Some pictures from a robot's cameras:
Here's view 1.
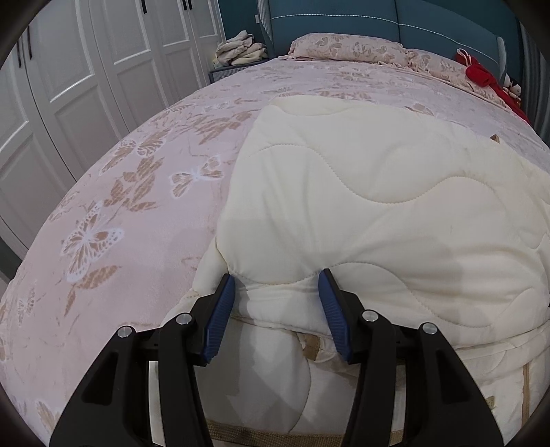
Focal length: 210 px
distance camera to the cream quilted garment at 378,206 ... 109 mm
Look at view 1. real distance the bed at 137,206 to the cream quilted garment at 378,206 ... 220 mm
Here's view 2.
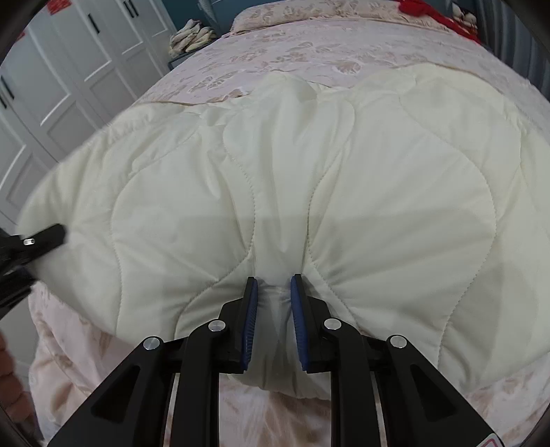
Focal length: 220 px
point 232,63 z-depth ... 465 mm
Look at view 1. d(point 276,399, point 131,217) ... 201 mm
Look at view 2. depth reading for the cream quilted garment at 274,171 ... 141 mm
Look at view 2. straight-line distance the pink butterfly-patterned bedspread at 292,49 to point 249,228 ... 542 mm
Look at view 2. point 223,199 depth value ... 138 mm
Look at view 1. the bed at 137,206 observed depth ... 190 mm
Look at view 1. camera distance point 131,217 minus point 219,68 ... -1104 mm
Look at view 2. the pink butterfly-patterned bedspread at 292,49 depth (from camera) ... 423 mm
